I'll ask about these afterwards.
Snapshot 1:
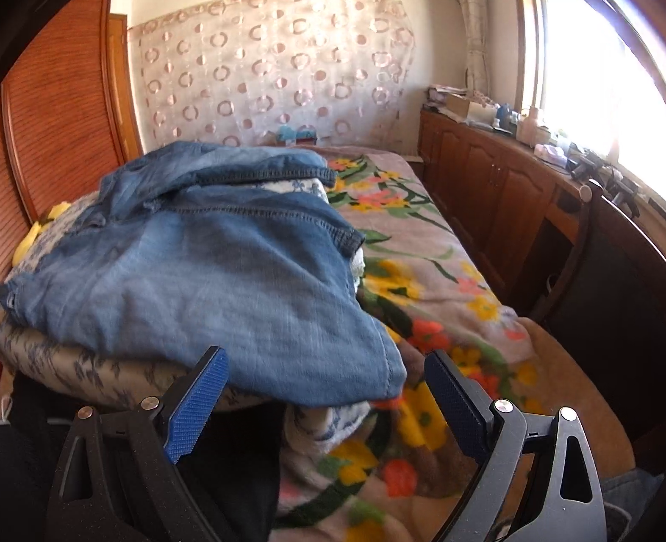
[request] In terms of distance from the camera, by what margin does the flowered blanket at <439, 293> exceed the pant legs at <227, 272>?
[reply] around 0.347 m
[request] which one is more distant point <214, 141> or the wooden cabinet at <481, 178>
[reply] point <214, 141>
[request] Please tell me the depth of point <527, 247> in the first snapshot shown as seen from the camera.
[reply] around 0.905 m
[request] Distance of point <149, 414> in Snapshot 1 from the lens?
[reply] around 0.058 m
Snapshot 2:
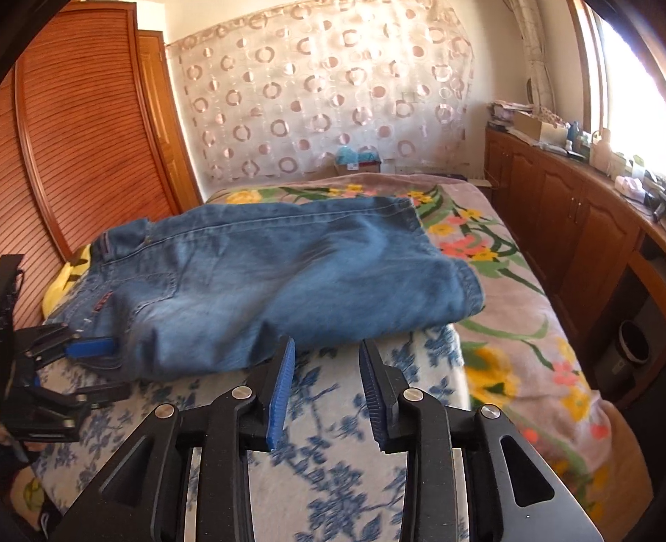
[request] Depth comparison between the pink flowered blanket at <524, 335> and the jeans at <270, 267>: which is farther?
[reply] the pink flowered blanket
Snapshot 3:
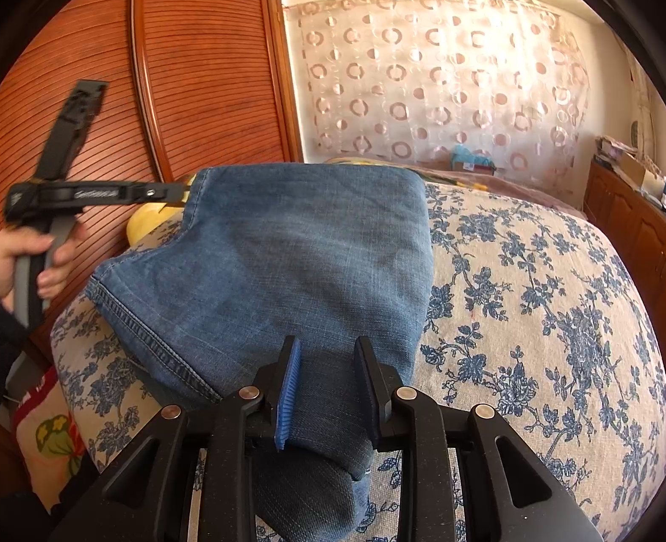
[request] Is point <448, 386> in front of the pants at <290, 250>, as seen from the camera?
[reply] yes
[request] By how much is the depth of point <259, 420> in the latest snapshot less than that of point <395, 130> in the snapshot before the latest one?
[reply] 1.614 m
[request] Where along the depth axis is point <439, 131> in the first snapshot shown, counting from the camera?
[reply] around 1.578 m
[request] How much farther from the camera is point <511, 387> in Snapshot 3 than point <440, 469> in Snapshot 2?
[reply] 0.074 m
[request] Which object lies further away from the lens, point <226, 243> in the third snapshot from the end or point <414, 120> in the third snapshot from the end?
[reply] point <414, 120> in the third snapshot from the end
